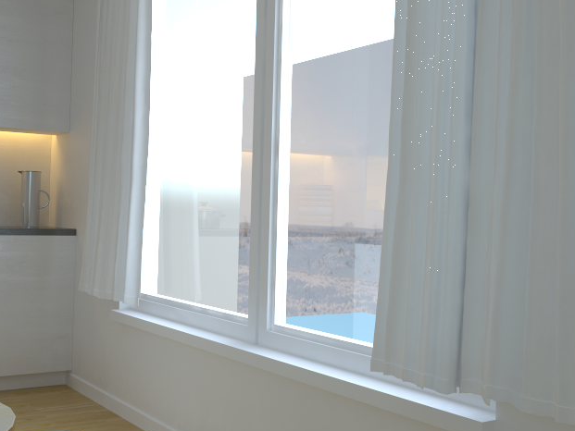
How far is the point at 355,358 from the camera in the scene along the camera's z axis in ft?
8.98

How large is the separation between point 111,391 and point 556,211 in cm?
320

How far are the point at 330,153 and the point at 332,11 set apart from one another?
1.69 ft

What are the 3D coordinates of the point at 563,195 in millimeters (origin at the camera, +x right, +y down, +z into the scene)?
(630, -45, 1829)

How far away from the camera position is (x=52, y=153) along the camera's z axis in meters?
5.55

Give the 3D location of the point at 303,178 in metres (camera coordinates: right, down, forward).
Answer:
(0.06, -0.14, 3.10)

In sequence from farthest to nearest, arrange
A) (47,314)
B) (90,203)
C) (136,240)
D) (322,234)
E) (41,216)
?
1. (41,216)
2. (47,314)
3. (90,203)
4. (136,240)
5. (322,234)

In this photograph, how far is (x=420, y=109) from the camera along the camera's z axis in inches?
87.8

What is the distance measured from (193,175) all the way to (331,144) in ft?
3.79

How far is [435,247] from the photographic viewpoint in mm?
2117

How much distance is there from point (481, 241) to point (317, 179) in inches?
41.4

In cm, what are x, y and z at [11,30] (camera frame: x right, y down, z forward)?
(-166, -112, 506)

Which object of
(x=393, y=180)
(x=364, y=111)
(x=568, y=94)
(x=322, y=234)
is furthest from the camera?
(x=322, y=234)

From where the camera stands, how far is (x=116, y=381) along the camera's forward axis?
175 inches

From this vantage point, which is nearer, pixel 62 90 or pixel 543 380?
pixel 543 380

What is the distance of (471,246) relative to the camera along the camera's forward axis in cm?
207

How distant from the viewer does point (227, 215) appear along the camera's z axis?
142 inches

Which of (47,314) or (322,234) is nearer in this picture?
(322,234)

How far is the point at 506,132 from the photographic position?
196cm

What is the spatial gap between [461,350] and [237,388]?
1420mm

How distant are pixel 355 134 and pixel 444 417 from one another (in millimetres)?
1048

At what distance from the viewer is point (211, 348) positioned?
11.1 feet
